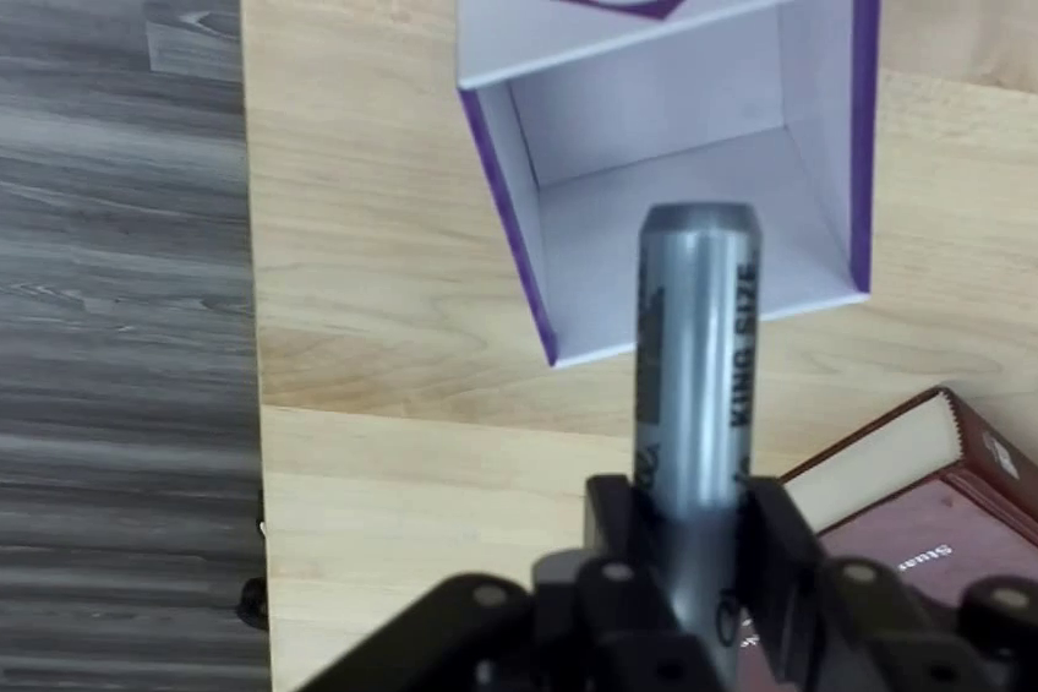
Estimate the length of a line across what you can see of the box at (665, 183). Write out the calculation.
Physical size ≈ 8.6 cm
Endpoints: (487, 183), (873, 183)
Size in pixels = 873 − 487 = 386 px
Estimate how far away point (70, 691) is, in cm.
246.9
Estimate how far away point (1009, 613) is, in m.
0.116
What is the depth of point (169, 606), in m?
2.157
